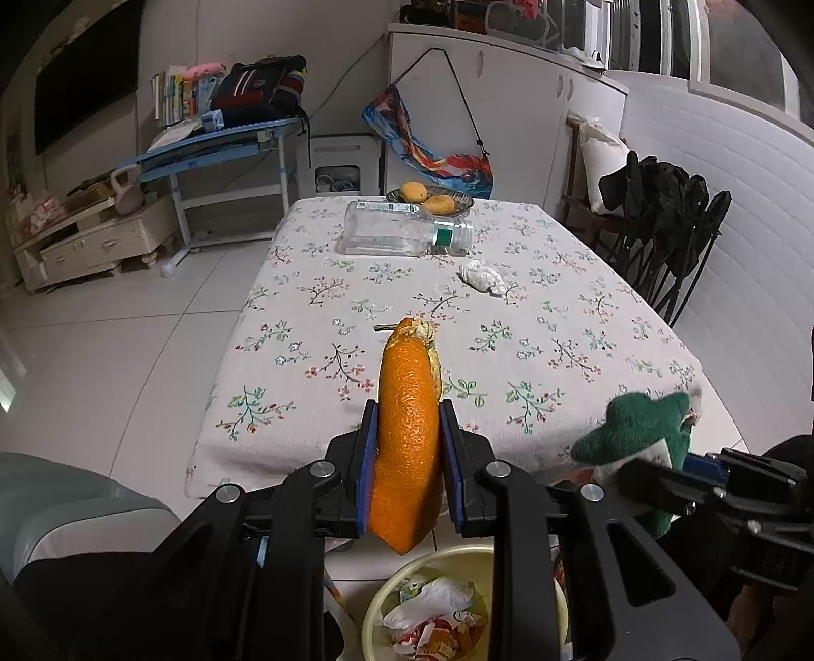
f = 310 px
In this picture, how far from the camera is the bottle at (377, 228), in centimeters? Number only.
36.2
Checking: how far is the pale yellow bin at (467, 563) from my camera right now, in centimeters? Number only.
31.7
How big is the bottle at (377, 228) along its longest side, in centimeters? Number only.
15.6
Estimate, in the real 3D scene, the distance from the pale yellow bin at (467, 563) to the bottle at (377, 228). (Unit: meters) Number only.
0.441
